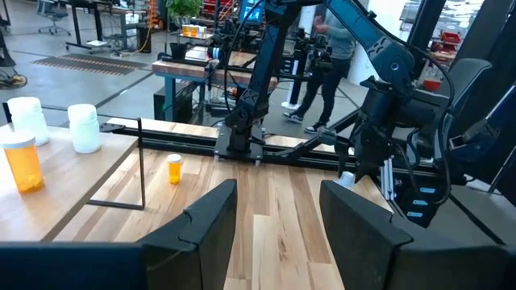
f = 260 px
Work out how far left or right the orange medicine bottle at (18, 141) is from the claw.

Left by 249 mm.

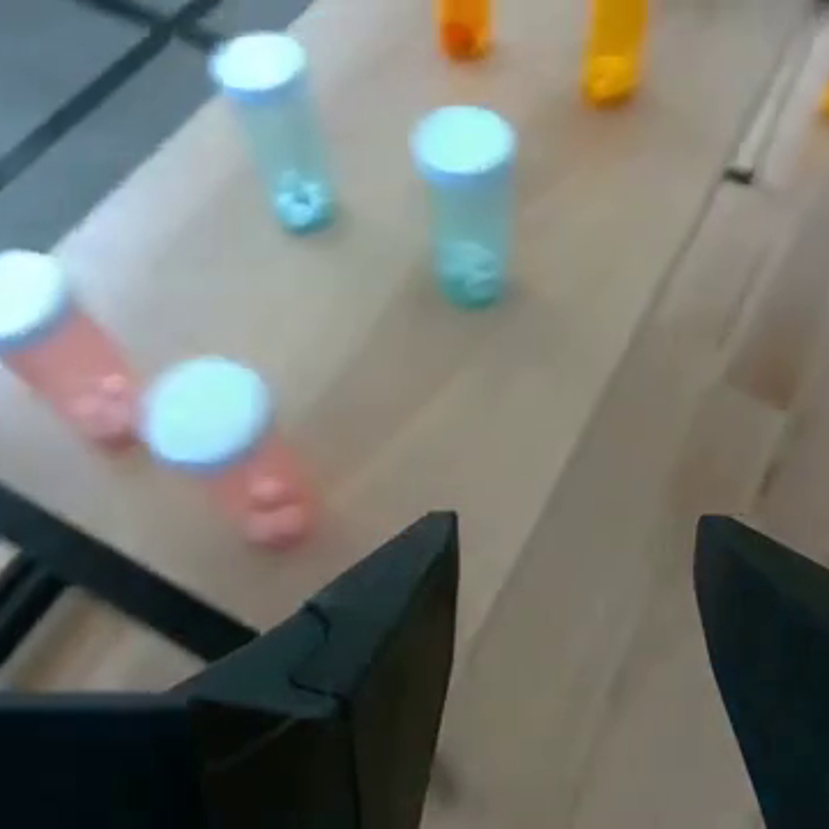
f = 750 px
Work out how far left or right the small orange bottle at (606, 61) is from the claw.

Right by 21 mm.

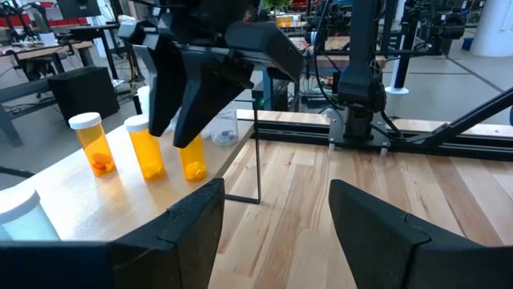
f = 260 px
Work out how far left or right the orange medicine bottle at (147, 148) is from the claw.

Left by 114 mm.

